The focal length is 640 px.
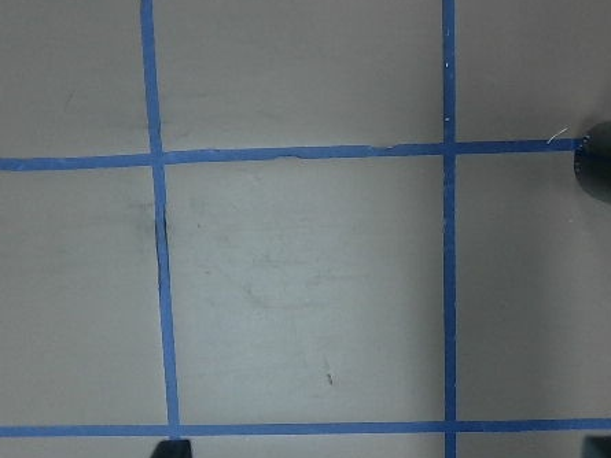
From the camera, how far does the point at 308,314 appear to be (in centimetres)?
54.2

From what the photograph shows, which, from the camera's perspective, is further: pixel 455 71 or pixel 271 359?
pixel 271 359

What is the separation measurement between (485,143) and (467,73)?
0.190 ft

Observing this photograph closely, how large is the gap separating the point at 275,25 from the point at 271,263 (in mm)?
195

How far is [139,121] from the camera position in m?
0.530

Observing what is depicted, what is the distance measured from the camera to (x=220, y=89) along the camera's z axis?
521 mm

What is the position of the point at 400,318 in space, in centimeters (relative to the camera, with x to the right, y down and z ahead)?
(8.0, 7.6, 53.6)

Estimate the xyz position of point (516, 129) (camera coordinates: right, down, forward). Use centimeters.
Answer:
(17.1, -8.1, 50.6)

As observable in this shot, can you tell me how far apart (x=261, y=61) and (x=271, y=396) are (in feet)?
0.935

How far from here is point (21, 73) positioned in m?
0.532

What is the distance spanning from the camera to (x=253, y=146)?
52.5cm

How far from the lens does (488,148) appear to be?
0.510m

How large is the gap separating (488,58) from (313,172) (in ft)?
0.548

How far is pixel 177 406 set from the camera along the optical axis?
0.563 m

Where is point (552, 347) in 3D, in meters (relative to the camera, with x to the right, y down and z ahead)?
(0.208, 0.100, 0.528)

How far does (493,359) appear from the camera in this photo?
534 mm

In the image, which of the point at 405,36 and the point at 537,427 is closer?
the point at 405,36

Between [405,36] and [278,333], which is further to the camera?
[278,333]

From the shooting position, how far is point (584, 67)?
494 millimetres

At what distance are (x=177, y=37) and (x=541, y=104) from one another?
0.298 metres

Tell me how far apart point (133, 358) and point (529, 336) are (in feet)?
1.113
